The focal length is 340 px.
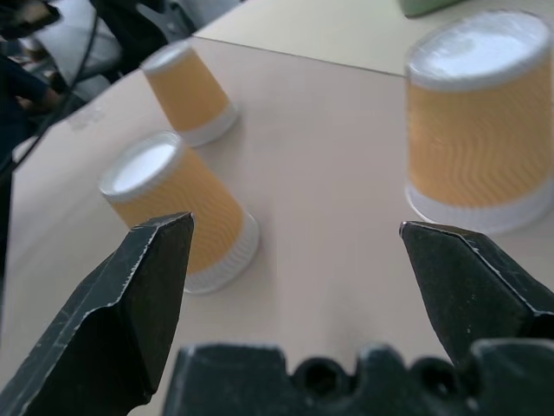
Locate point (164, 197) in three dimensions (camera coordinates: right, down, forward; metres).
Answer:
(-0.057, -0.005, 0.178)

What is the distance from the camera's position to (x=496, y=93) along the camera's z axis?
0.419 feet

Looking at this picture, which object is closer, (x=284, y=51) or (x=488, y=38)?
(x=488, y=38)

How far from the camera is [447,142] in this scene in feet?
0.493

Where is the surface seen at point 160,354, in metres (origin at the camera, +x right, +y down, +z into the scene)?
(-0.023, 0.031, 0.071)

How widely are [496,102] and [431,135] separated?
0.030 m

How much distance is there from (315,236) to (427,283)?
12.0 centimetres

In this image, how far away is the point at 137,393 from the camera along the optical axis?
0.066 m

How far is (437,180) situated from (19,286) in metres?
0.333

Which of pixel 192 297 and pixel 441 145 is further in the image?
pixel 192 297

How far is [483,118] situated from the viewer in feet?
0.443

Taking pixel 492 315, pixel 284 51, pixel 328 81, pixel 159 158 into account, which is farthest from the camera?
pixel 284 51

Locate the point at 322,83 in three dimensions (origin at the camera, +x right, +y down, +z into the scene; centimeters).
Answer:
(5.0, -12.4, 34.3)

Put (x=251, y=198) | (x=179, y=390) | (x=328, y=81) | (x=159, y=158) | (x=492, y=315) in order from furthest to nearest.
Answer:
(x=328, y=81) → (x=251, y=198) → (x=159, y=158) → (x=492, y=315) → (x=179, y=390)

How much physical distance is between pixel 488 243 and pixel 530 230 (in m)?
0.112

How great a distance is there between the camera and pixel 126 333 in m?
0.059

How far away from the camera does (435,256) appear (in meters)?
0.084

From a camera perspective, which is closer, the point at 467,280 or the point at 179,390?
the point at 179,390

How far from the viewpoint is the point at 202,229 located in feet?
0.647

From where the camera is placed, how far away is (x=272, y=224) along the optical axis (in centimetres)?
23.2

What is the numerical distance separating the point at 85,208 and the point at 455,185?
0.332 meters

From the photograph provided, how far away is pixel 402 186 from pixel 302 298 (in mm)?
92

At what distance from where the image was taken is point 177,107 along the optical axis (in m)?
0.323
